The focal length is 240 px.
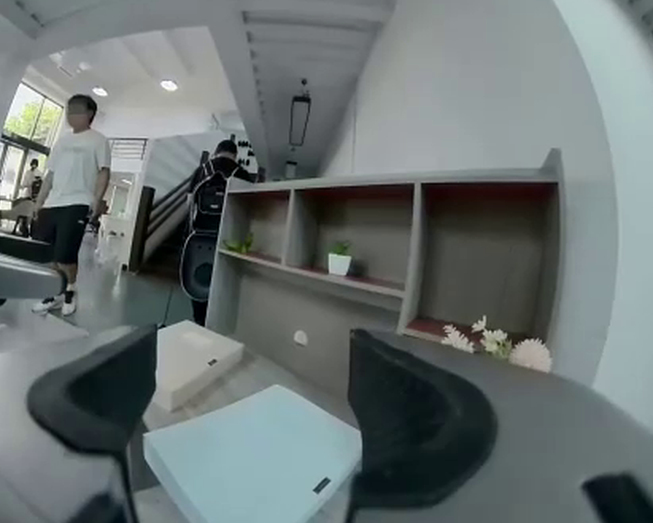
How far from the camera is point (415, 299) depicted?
0.509m

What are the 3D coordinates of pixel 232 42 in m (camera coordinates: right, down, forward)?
(-0.659, -1.796, 1.352)

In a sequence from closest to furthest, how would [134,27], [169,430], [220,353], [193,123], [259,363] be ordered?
[169,430] → [220,353] → [259,363] → [134,27] → [193,123]

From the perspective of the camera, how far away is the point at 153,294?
2.270 meters

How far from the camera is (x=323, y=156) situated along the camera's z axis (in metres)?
4.105

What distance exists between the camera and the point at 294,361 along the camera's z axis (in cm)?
74.8

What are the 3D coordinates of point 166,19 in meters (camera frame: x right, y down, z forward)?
(-1.038, -1.735, 0.907)

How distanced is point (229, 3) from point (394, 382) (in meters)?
2.028

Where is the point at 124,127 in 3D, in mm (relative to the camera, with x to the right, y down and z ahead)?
(-4685, -3115, 3748)

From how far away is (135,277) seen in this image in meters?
2.642

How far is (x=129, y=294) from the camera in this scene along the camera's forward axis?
6.730ft

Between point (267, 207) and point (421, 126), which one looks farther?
point (421, 126)

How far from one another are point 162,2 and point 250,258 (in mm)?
2027

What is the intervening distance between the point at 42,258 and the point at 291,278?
25.28 inches

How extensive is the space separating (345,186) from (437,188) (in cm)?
19.4

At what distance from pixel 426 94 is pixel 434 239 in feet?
2.661

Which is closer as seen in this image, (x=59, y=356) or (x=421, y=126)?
(x=59, y=356)

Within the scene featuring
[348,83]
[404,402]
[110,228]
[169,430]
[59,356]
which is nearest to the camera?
[59,356]

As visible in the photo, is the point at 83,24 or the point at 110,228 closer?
the point at 83,24

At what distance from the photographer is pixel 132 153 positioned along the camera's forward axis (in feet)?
13.399

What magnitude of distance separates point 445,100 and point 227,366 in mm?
1189

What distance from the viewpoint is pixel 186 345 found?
1.959 ft

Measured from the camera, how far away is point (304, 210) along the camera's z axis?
2.121 feet
